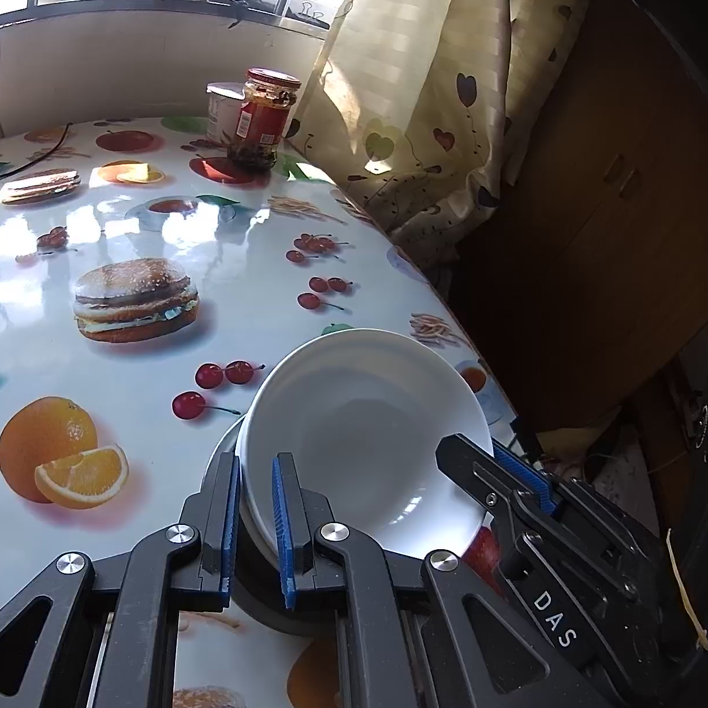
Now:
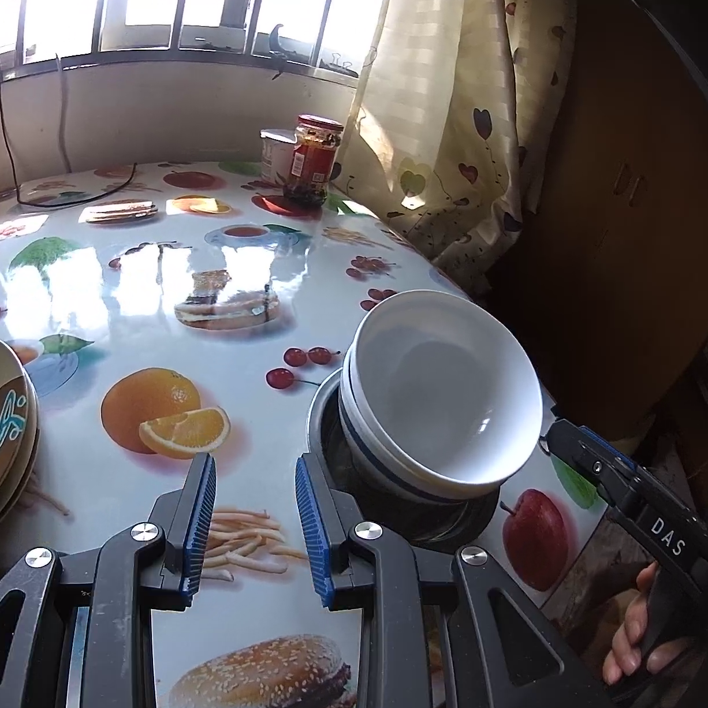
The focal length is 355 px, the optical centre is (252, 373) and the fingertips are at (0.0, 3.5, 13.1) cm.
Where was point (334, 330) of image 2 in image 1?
[261, 335]
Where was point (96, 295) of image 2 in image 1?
[1, 299]
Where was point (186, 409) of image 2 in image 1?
[82, 449]
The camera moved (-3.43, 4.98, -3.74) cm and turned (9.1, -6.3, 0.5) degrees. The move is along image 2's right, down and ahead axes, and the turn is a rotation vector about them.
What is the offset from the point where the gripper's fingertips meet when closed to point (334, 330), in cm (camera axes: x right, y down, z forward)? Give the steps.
In image 1: (261, 335)
Lens distortion: small
Without the rotation = (261, 335) rotated by (-9.1, 6.3, -0.5) degrees = (300, 391)
Disparity in y = 391 − 330 = 61 px
Pixels from centre = 391 − 373 = 18 px
Depth = (focal length × move down − pixels from centre × move ahead) / disparity = (355 × 4.98 − 18 × (-3.74)) / 61 = (1767.9 − (-67.32)) / 61 = 1835.22 / 61 = 30.1 cm
Right of the camera ≈ 7.1 cm
Down from the camera ≈ -3.8 cm
From the fingertips = (right, down, depth) − fingertips = (7.1, -3.8, 30.1) − (0.0, 3.5, 13.1) = (7.1, -7.3, 17.0) cm
Between the fingers? no
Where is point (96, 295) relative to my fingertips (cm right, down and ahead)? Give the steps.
In image 1: (1, 299)
Lens distortion: too large to triangulate
Estimated depth ≈ 27.8 cm
Right of the camera ≈ -13.3 cm
Down from the camera ≈ -6.7 cm
From the fingertips = (right, down, depth) − fingertips = (-13.3, -6.7, 27.8) − (0.0, 3.5, 13.1) = (-13.3, -10.2, 14.7) cm
Between the fingers? no
